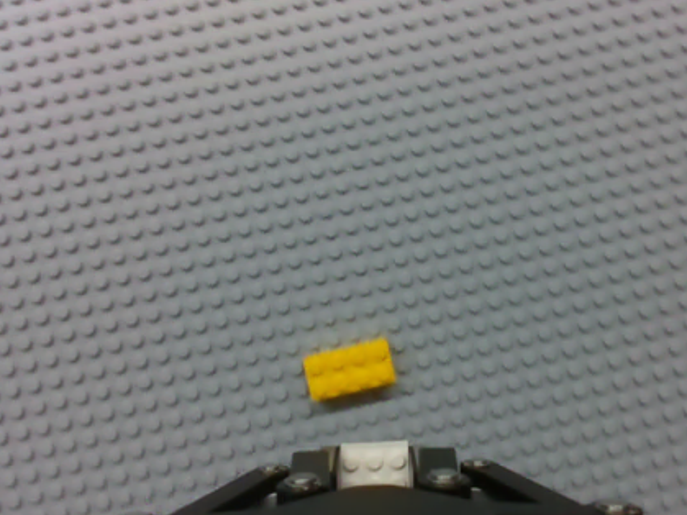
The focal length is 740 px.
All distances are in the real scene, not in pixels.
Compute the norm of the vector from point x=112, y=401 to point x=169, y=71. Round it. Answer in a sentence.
A string stretched from point x=112, y=401 to point x=169, y=71 would measure 13 cm.
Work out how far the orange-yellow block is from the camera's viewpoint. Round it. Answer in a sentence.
From the lens, the orange-yellow block is about 28 cm away.
